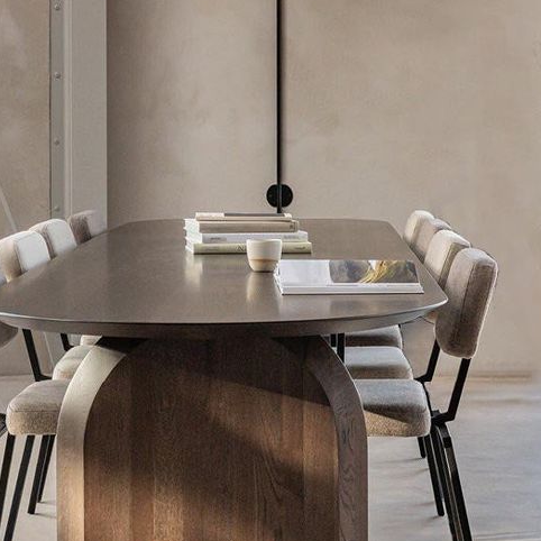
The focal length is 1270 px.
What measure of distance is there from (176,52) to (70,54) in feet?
1.70

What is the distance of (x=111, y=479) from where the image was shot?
8.41 feet

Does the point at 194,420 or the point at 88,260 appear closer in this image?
the point at 194,420

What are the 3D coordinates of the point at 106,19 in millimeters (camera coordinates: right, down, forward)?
(-795, -1212, 6133)

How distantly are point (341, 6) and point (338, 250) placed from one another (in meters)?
2.80

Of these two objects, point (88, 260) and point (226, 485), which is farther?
point (88, 260)

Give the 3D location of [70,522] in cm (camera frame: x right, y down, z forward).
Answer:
(-41, 52, 258)

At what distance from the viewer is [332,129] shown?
244 inches

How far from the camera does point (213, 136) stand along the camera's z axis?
20.4ft

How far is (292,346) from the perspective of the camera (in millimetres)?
2549

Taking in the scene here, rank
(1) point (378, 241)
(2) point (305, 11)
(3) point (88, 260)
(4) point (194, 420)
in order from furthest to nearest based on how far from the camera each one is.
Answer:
1. (2) point (305, 11)
2. (1) point (378, 241)
3. (3) point (88, 260)
4. (4) point (194, 420)

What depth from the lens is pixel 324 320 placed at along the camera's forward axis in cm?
230

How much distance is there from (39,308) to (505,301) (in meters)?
4.07

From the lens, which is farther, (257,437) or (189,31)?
(189,31)

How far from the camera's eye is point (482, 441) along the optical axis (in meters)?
4.80

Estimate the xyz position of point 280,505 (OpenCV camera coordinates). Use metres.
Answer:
(0.02, 0.48, 2.60)

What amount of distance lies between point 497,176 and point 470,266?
3.38 metres

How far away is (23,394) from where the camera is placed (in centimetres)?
303

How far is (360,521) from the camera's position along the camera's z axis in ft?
8.62

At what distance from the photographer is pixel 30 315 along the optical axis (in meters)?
2.34

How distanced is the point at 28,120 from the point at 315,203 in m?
1.45

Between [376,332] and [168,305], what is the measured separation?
5.76ft

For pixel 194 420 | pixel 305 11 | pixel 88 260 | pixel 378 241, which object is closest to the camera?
pixel 194 420
